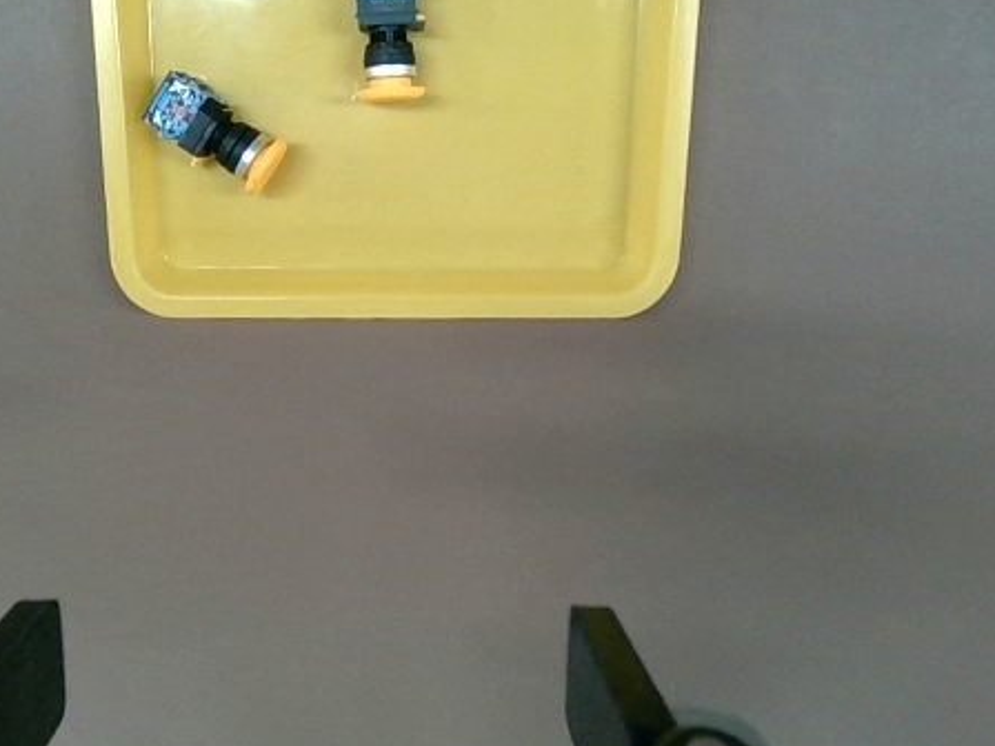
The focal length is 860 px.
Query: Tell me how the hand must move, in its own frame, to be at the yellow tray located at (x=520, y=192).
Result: 99 millimeters to the right, 90 millimeters up and 368 millimeters forward.
